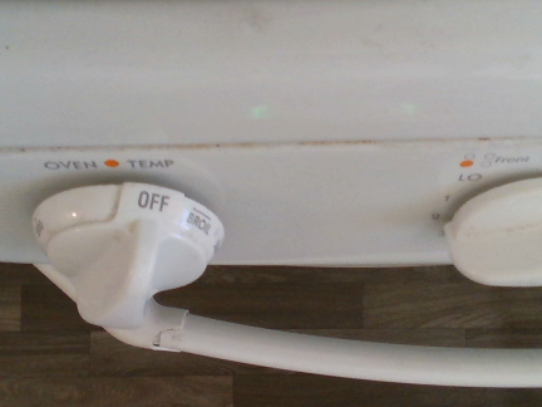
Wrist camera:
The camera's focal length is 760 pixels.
depth of the burner knob at <533, 233>
Give it in centimetres. Leave out the unit.
Answer:
24
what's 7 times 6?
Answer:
42
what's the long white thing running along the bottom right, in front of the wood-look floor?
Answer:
an oven door handle
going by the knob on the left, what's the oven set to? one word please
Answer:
off
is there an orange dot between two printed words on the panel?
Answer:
yes, there is
